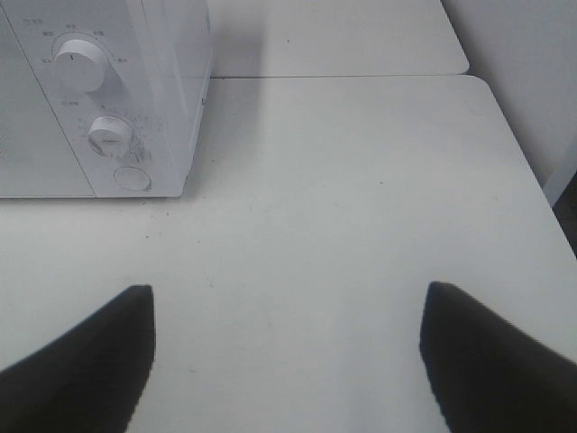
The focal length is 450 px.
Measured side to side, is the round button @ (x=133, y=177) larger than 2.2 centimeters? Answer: Yes
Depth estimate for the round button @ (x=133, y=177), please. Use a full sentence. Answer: The depth of the round button @ (x=133, y=177) is 0.462 meters.
